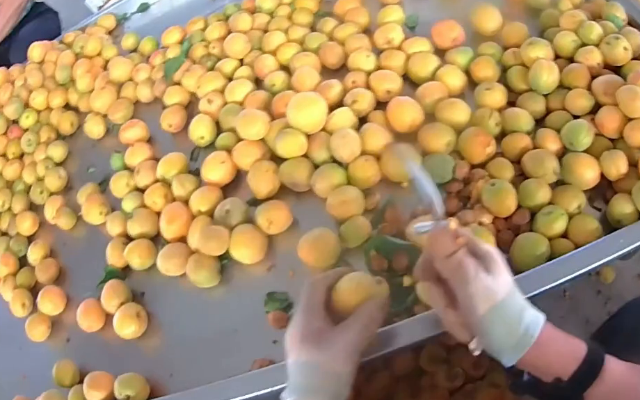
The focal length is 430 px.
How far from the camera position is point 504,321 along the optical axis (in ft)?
0.961

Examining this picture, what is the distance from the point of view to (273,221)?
1.770 feet

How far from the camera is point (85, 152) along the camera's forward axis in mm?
798

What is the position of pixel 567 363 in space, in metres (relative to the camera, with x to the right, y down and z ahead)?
(0.198, 0.128, 0.285)

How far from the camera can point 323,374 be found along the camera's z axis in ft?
1.101

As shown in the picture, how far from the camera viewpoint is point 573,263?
42.4 cm

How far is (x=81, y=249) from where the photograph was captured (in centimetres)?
70.0

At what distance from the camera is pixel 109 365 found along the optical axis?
1.791 feet

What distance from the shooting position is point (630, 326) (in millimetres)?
358

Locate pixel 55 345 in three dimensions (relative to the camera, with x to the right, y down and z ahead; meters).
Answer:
(-0.436, 0.223, 0.573)

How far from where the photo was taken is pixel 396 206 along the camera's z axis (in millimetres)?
535

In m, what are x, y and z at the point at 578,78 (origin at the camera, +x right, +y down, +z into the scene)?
(0.354, -0.180, 0.504)
